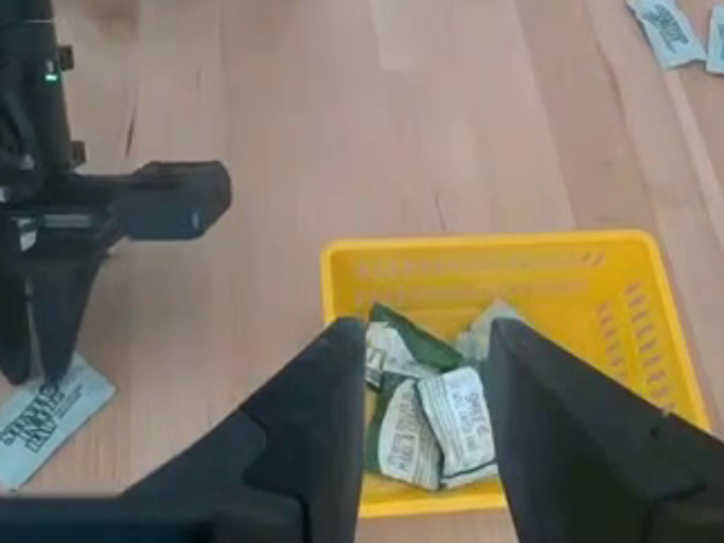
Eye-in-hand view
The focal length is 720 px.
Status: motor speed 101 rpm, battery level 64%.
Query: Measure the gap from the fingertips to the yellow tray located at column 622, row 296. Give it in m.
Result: 0.261m.
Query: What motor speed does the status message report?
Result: The reported motor speed is 101 rpm.
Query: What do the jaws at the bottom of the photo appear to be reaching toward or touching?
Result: They are positioned over small packets, though it is not clear whether they are touching any of them.
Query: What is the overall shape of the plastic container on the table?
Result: It is roughly rectangular with rounded corners.
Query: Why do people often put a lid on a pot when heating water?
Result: A lid traps heat so the water boils faster.
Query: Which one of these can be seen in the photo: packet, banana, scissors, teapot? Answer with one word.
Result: Packet
